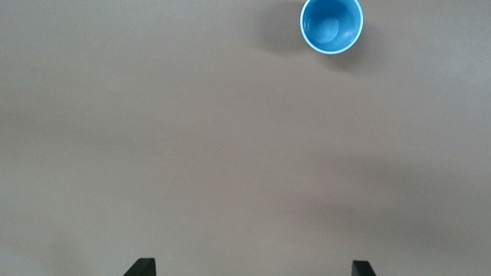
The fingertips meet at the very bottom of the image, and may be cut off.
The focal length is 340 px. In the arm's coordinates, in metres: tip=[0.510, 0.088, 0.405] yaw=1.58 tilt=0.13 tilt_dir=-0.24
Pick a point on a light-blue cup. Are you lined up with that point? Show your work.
Light-blue cup: at (331, 18)
Spot straight below the gripper: (277, 122)
Gap right in the image ≈ 0.083 m
Gap up in the image ≈ 0.161 m
Image right, in the arm's axes = (cos(yaw), sin(yaw)) = (cos(1.58), sin(1.58)) = (-0.009, 1.000)
Image up, in the arm's axes = (-sin(yaw), cos(yaw)) = (-1.000, -0.009)
Move = gap right × image right + gap up × image up = 0.083 × (-0.009, 1.000) + 0.161 × (-1.000, -0.009) = (-0.162, 0.082) m
Target = tip + move = (0.510, 0.088) + (-0.162, 0.082) = (0.348, 0.170) m
Length of the move = √((-0.162)² + 0.082²) = 0.182 m
Lined up (within 0.02 m)? 0.182 ≥ 0.02, so no
